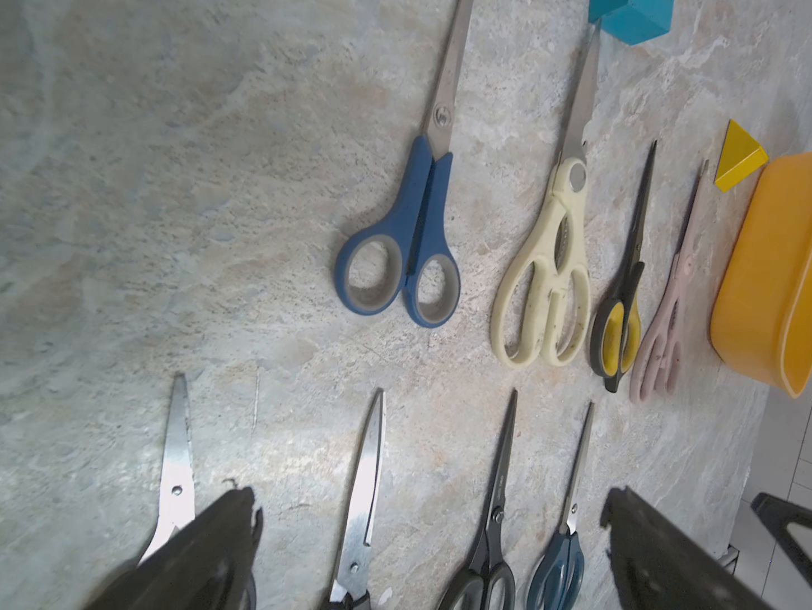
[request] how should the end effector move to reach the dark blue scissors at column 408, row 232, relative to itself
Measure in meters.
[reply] Left 0.011 m; up 0.033 m; forward 0.098 m
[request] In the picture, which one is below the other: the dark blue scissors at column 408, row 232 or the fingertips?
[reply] The fingertips
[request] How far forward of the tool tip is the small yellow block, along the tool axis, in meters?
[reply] Approx. 0.298 m
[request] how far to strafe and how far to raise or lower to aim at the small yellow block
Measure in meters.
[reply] Right 0.286 m; up 0.035 m
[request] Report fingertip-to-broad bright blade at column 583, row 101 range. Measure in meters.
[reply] Approx. 0.220 m
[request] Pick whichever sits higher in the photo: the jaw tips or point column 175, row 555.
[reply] The jaw tips
